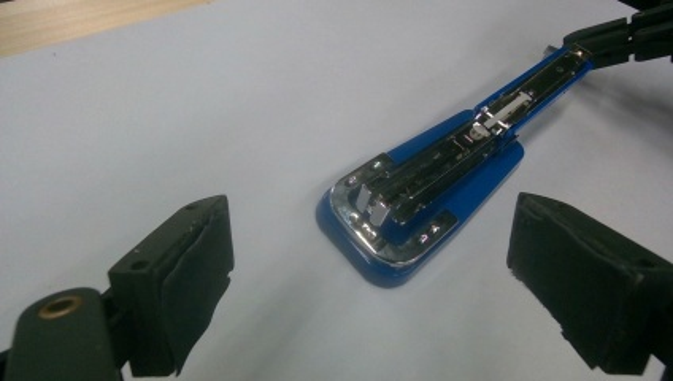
Query: Which is at a greater distance from the camera, point (262, 210) or point (181, 75)? Tell me briefly.
Result: Point (181, 75), I'd say.
Query: What's the as-the-crow-flies distance from the stapler located at (429, 194) to point (475, 45), in millimetres? No need to be exact. Tell me briefly.
Result: 198 millimeters
Query: the stapler located at (429, 194) further than 80 millimeters from cam
Result: Yes.
Query: how far apart point (262, 210) and point (181, 75)
(Unit: millimetres) No need to be exact. Answer in a sentence.
Result: They're about 112 millimeters apart.
Query: Work out whether point (69, 137) or point (475, 45) is the more distant one. Answer in a sentence.
Result: Point (475, 45) lies farther out.
